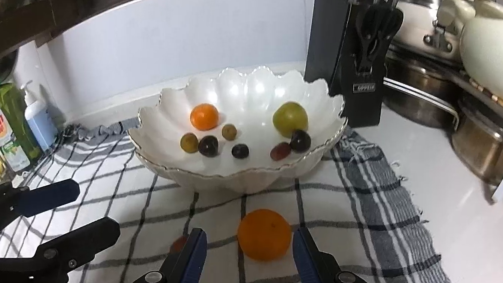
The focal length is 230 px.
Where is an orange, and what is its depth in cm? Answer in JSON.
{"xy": [264, 233], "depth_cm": 18.4}
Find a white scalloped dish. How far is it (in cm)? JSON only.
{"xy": [247, 102], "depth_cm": 39.0}
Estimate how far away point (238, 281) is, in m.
0.183
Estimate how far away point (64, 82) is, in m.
0.364
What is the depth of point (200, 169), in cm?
28.6
